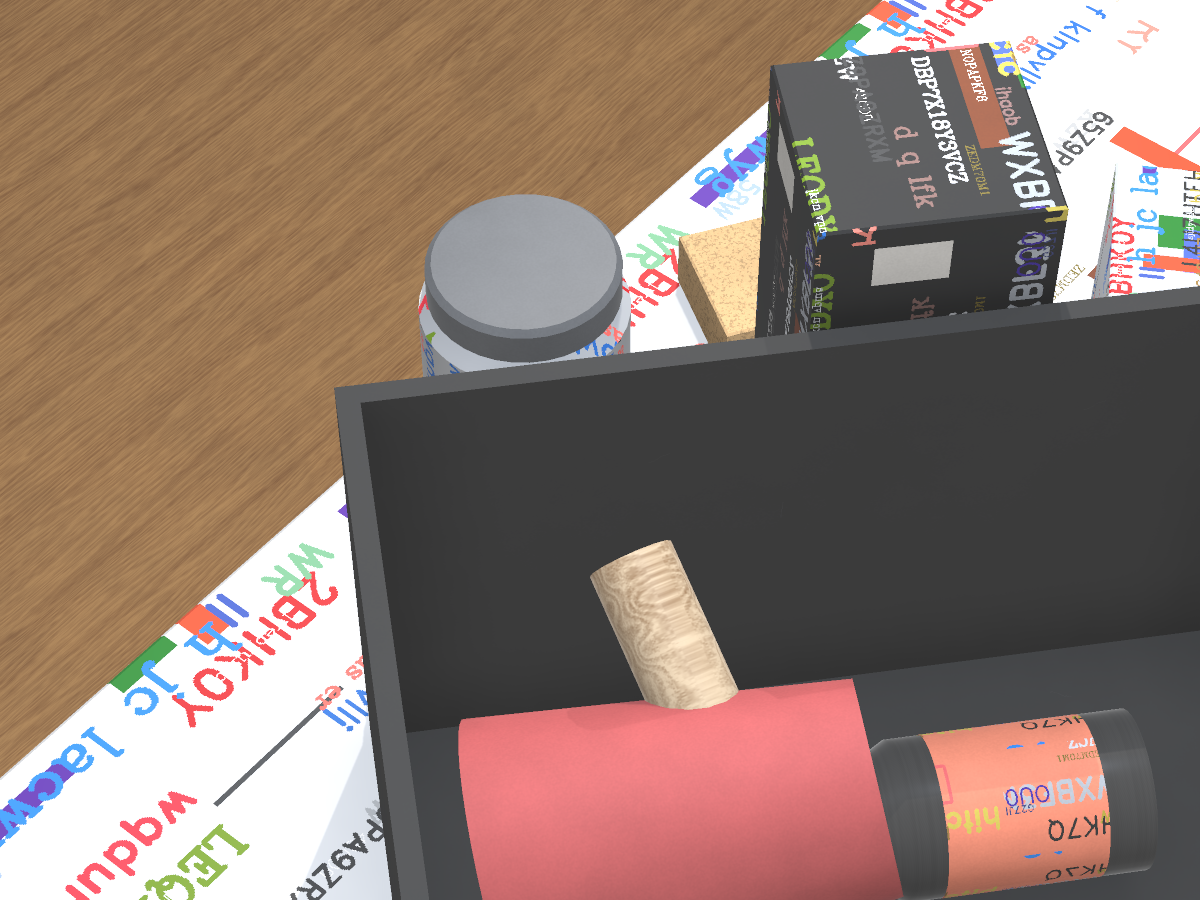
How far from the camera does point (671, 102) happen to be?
8.142 feet

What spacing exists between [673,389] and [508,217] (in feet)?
0.325

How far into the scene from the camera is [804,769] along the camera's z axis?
2.620 ft

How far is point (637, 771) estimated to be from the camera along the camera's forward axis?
0.800m

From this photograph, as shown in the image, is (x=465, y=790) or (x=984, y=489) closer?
(x=465, y=790)

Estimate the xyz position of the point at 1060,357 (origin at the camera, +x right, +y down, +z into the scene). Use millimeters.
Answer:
(137, -27, 882)

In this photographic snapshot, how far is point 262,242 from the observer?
7.803ft

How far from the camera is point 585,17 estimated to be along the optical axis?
2.549 m

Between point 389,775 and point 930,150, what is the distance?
0.821 feet

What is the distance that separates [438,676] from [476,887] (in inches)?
2.70

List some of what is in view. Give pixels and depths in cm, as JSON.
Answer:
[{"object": "cup", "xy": [680, 801], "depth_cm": 79.6}]

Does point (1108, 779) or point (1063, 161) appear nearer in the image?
point (1108, 779)

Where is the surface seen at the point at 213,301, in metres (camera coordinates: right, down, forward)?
(-0.304, -0.117, 2.337)

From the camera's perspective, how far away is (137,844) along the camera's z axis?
3.131ft

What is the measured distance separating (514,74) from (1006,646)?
5.158 ft

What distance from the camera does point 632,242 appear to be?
1.126 meters

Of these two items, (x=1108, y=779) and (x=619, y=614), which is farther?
(x=1108, y=779)

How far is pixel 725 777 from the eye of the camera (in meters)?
0.798
